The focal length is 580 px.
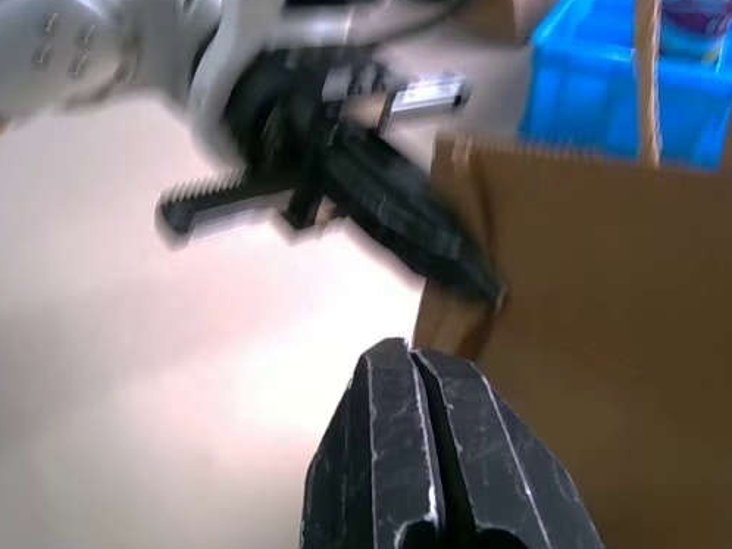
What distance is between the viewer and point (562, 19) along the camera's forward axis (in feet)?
1.312

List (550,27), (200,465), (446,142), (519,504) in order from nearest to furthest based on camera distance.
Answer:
(519,504) → (446,142) → (200,465) → (550,27)

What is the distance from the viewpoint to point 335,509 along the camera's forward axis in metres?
0.060

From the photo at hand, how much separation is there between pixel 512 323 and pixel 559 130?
0.907ft

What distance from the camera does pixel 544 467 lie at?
6.5cm

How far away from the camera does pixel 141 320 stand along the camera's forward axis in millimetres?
299

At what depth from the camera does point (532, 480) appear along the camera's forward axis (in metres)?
0.063

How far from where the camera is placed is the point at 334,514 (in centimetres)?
6.0

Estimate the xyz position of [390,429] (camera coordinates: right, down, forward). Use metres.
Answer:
(0.003, 0.018, 0.066)

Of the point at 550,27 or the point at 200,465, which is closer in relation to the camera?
the point at 200,465

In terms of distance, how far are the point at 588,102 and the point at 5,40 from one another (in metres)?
0.323

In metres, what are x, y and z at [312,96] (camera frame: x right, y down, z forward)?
(-0.016, -0.054, 0.179)

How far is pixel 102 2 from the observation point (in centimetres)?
19.2

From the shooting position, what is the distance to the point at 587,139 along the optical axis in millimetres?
395

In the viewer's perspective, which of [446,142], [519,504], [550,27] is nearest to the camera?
[519,504]

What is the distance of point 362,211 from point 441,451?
115mm

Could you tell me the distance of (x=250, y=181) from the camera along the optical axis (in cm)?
18.0

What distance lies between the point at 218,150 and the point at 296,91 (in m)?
0.041

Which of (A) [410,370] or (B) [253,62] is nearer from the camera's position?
(A) [410,370]

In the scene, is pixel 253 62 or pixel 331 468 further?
pixel 253 62

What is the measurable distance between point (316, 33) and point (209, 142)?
0.051m

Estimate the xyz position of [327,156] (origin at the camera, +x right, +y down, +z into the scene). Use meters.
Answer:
(-0.012, -0.036, 0.179)
